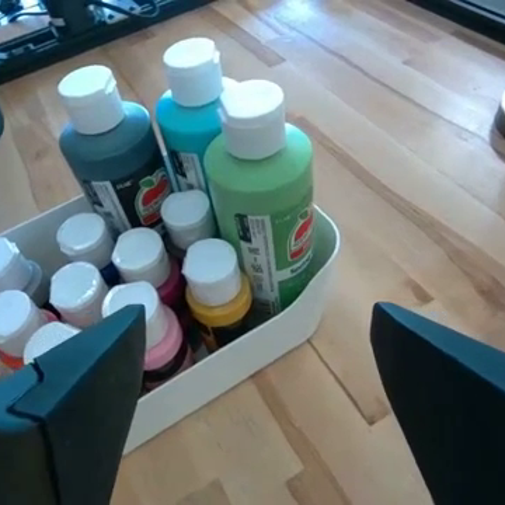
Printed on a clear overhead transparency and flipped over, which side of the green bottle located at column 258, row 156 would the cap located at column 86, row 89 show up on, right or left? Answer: right
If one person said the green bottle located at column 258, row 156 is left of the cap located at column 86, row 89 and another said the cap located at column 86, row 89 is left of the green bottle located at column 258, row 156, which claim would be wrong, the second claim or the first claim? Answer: the first claim
